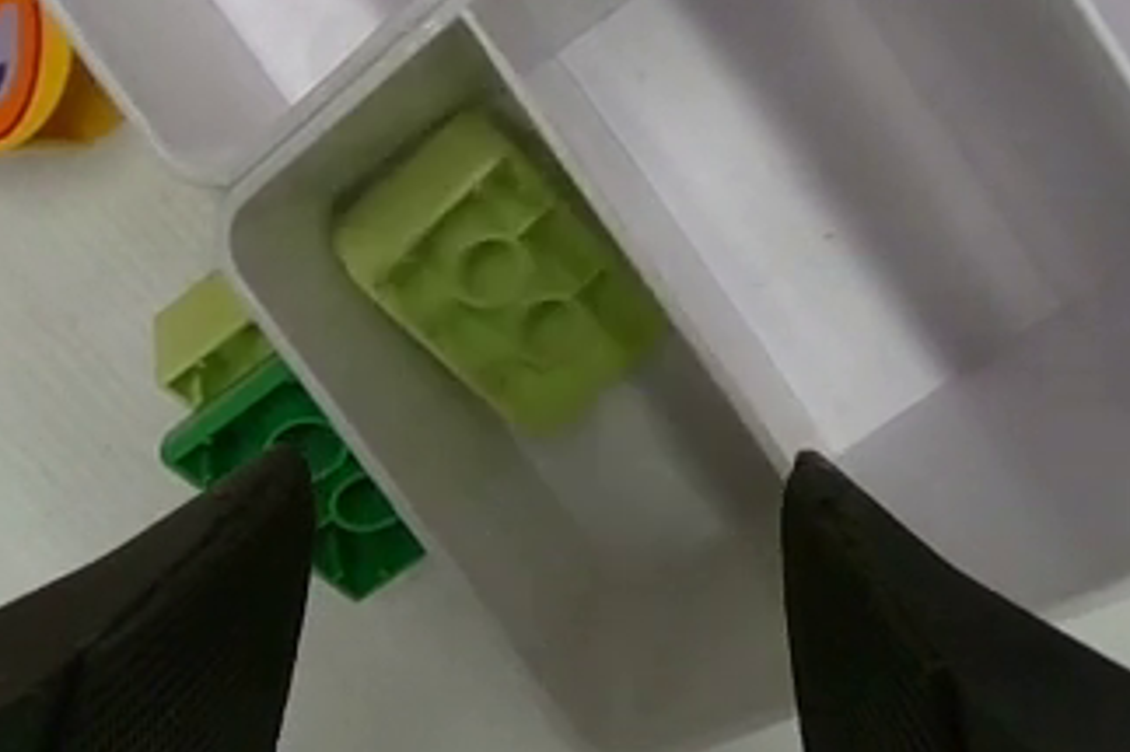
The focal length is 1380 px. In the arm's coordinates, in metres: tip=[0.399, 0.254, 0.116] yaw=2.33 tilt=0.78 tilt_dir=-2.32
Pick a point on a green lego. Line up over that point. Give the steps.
Green lego: at (470, 243)
Spot straight below the gripper: (588, 380)
Offset right in the image ≈ -0.018 m
Offset up in the image ≈ 0.023 m
Image right, in the arm's axes = (cos(yaw), sin(yaw)) = (cos(2.33), sin(2.33)) = (-0.688, 0.725)
Image up, in the arm's axes = (-sin(yaw), cos(yaw)) = (-0.725, -0.688)
Move = offset right * image right + offset up * image up = -0.018 * (-0.688, 0.725) + 0.023 * (-0.725, -0.688) = (-0.004, -0.029) m
New position = tip + move = (0.399, 0.254) + (-0.004, -0.029) = (0.395, 0.225) m
Distance to move = sqrt((-0.004)^2 + (-0.029)^2) = 0.029 m
Lined up to begin with (within 0.02 m)? 0.029 >= 0.02, so no
